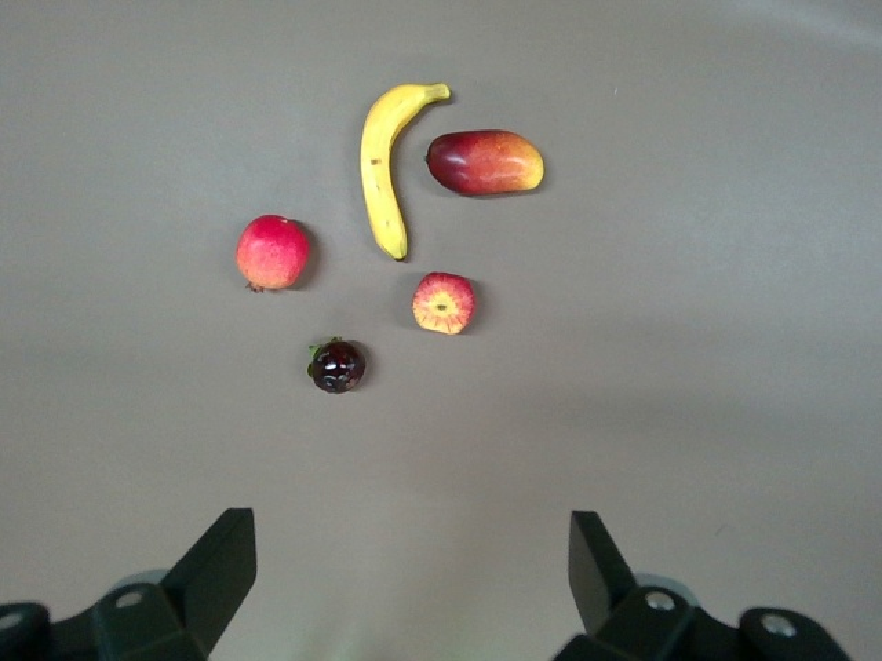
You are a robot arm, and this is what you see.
**Is the separation between the apple seen at (443, 303) and the tool tip below 7 inches?**
no

